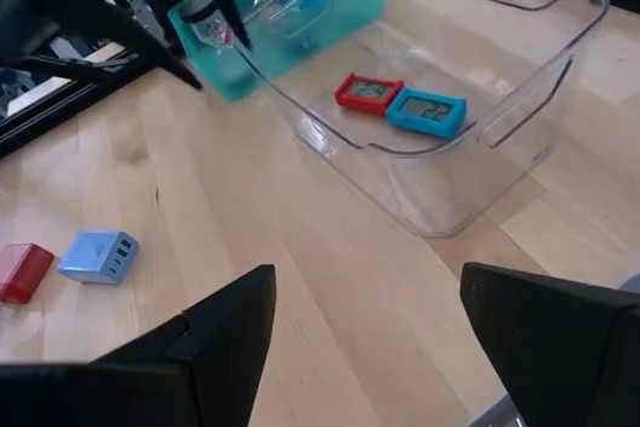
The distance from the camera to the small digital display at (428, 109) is 346 millimeters.
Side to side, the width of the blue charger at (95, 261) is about 65 millimeters.
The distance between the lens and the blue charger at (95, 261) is 354 millimeters.
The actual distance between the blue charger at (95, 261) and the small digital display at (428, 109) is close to 329 millimeters.
